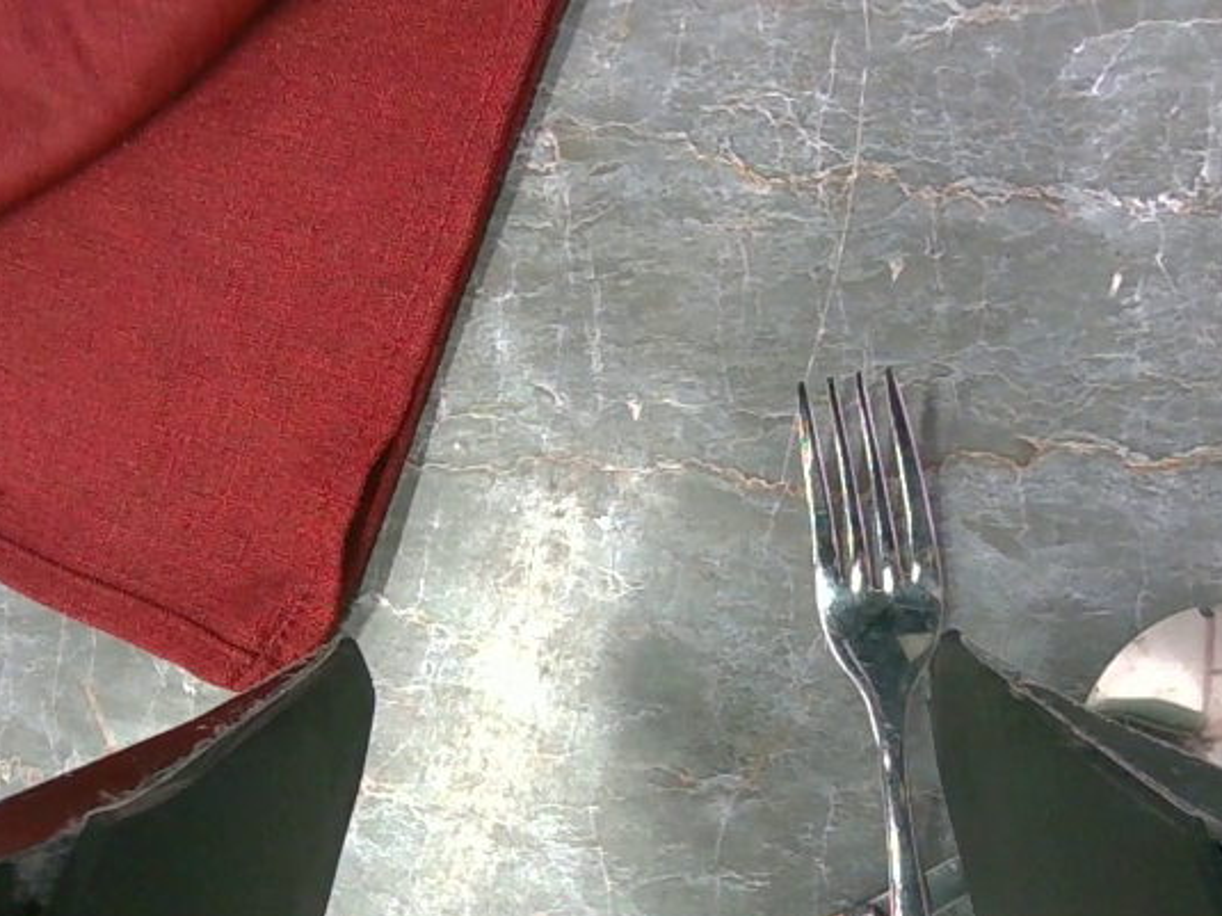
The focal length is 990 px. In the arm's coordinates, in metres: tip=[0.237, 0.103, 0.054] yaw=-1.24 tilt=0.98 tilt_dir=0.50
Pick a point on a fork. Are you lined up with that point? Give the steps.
Fork: at (873, 537)
Where the gripper would land if lowered straight down: (709, 653)
Error right in the picture ~ 0.032 m
Error up in the picture ~ 0.022 m
Picture right, in the arm's axes = (cos(yaw), sin(yaw)) = (cos(-1.24), sin(-1.24)) = (0.325, -0.946)
Picture up, in the arm's axes = (-sin(yaw), cos(yaw)) = (0.946, 0.325)
Move = error right * picture right + error up * picture up = 0.032 * (0.325, -0.946) + 0.022 * (0.946, 0.325) = (0.031, -0.023) m
New position = tip + move = (0.237, 0.103) + (0.031, -0.023) = (0.268, 0.080) m
Distance to move = sqrt(0.031**2 + (-0.023)**2) = 0.039 m
Lined up (within 0.02 m)? 0.039 >= 0.02, so no
